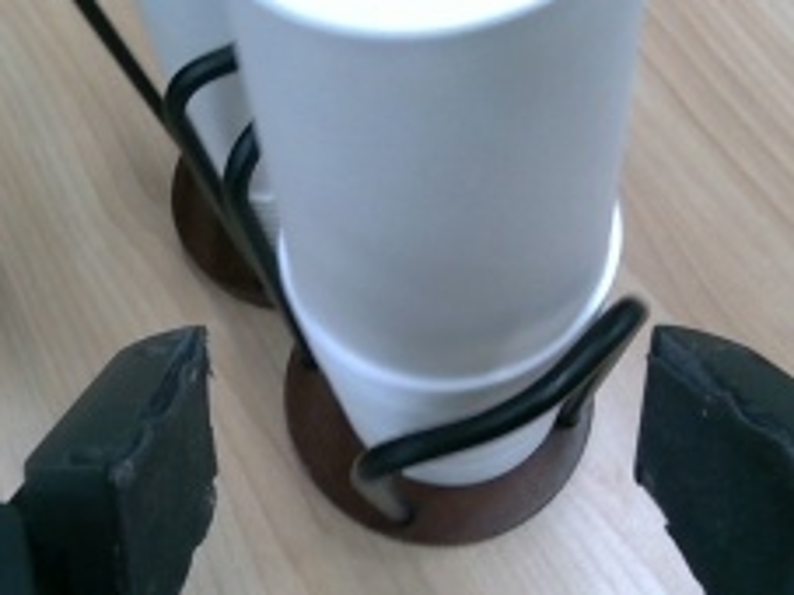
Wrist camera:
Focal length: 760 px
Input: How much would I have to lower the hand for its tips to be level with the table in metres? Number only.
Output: 0.161
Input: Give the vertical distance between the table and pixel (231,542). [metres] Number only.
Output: 0.000
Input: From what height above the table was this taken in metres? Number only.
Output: 0.269
